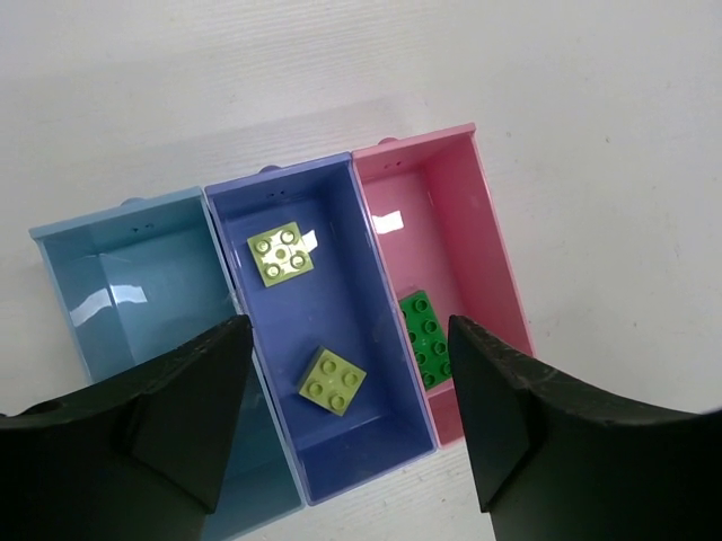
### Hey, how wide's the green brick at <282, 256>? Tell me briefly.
The real width of the green brick at <282, 256> is roughly 1.2 in.

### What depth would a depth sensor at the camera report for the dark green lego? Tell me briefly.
From the viewpoint of this photo, the dark green lego is 11.8 in away.

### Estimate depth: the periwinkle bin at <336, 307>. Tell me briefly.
The range from the camera to the periwinkle bin at <336, 307> is 11.6 in.

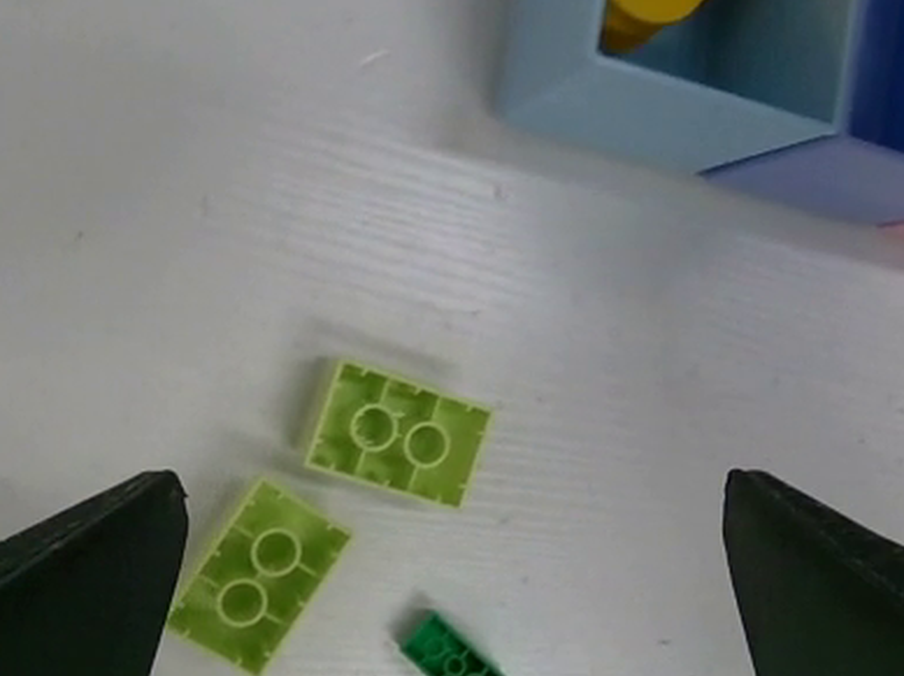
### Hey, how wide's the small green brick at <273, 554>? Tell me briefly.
The real width of the small green brick at <273, 554> is roughly 1.2 in.

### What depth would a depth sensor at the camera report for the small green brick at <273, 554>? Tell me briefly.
From the viewpoint of this photo, the small green brick at <273, 554> is 9.8 in away.

